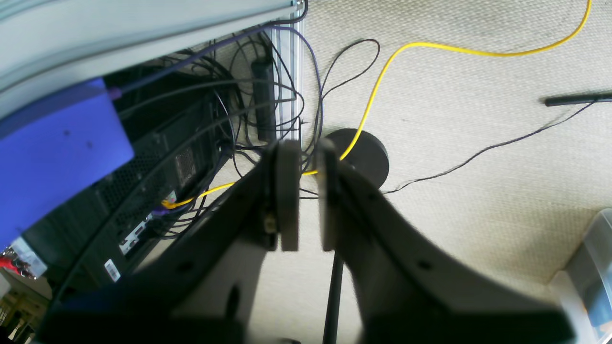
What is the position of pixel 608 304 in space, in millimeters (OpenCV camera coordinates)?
(730, 321, 615)

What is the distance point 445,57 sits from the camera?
1.753ft

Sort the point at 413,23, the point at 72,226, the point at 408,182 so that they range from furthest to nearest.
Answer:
the point at 408,182, the point at 413,23, the point at 72,226

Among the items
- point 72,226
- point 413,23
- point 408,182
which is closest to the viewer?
point 72,226

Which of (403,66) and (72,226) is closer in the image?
(72,226)

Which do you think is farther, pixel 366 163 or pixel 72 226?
pixel 366 163

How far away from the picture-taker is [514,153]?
0.61m

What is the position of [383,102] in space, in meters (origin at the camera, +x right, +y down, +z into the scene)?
(0.180, -0.166, 0.616)

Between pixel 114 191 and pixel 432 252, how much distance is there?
0.48 metres

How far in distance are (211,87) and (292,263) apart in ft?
2.35

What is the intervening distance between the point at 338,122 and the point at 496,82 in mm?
343

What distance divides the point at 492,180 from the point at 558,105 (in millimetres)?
210

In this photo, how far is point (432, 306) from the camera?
4.7cm

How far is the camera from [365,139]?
0.67 metres

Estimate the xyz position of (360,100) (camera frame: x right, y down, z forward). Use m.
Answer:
(0.127, -0.172, 0.628)

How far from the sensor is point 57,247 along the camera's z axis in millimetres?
369

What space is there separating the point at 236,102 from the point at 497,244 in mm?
852

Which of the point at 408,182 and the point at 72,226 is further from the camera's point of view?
the point at 408,182

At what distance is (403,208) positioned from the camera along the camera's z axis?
78.0cm

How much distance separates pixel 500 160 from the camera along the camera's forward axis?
0.63 meters

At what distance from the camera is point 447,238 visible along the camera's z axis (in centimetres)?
80.5

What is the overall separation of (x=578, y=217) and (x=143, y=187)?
1008mm

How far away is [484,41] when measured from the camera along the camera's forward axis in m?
0.50
